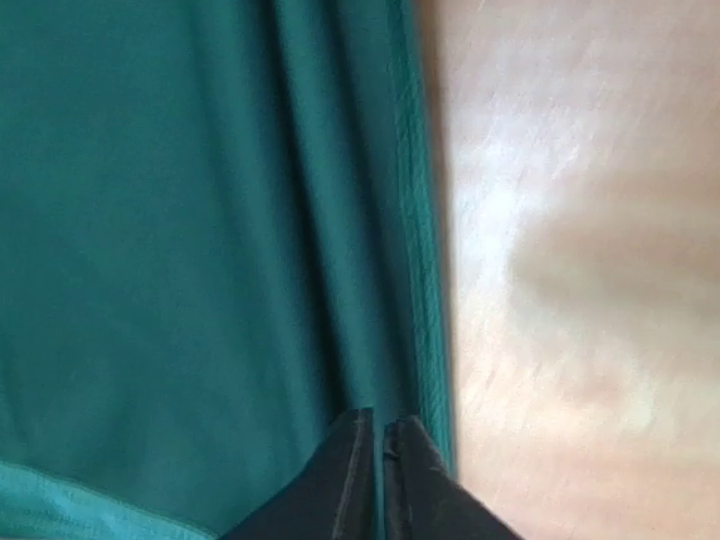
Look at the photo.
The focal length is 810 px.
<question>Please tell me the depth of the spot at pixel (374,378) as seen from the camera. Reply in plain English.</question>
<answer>The range from the camera to the spot at pixel (374,378) is 7.6 inches.</answer>
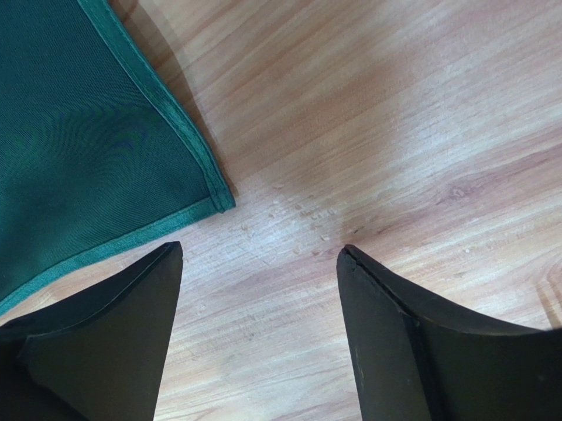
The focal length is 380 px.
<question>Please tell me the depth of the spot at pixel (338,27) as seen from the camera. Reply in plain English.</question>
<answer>The range from the camera to the spot at pixel (338,27) is 4.8 inches.</answer>
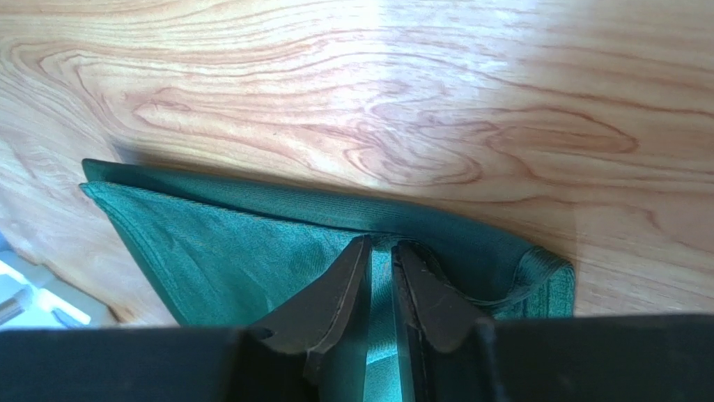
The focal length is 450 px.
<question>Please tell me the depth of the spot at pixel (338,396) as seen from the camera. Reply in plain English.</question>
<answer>The range from the camera to the spot at pixel (338,396) is 2.9 inches.</answer>
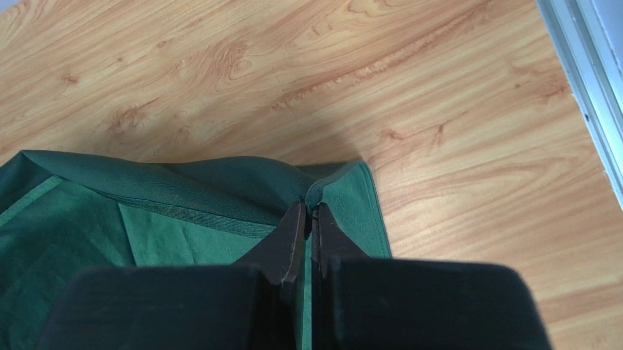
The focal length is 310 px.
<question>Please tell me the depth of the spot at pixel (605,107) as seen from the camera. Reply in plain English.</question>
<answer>The range from the camera to the spot at pixel (605,107) is 9.5 inches.</answer>
